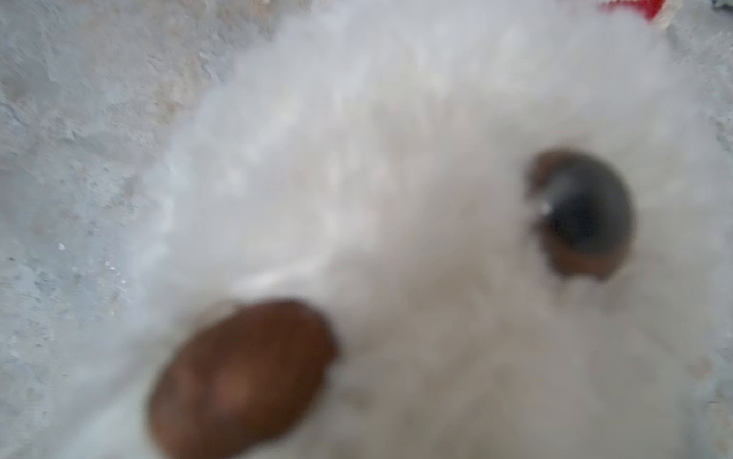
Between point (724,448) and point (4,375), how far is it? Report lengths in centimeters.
I get 31.5 centimeters.
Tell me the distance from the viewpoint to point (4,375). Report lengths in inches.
Estimated at 6.2 inches.
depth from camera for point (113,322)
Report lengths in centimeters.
It's roughly 16.4 centimeters from the lens.
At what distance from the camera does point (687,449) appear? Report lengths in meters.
Depth: 0.140 meters.
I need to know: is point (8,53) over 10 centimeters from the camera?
yes
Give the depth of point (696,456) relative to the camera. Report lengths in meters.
Close to 0.139 meters.
